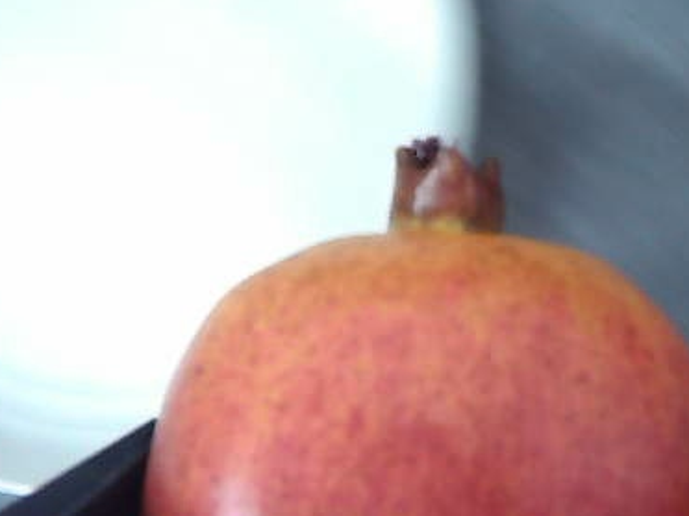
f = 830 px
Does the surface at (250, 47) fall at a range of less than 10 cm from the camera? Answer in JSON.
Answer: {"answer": false}
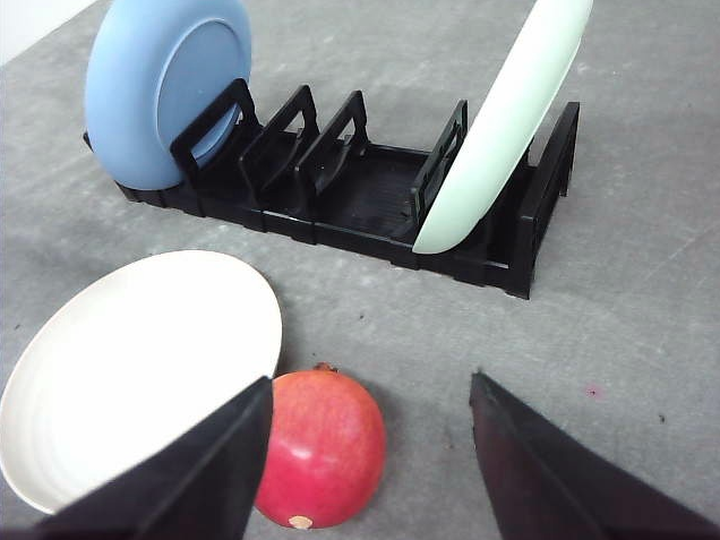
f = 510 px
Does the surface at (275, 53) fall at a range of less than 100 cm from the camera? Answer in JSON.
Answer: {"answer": true}
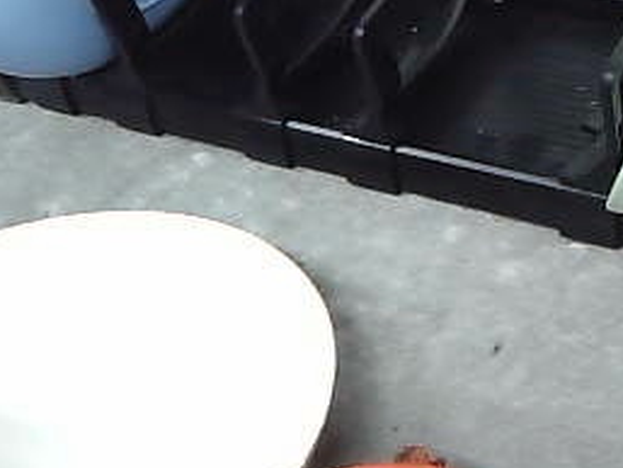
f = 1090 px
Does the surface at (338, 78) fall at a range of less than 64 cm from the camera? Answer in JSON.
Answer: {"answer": true}
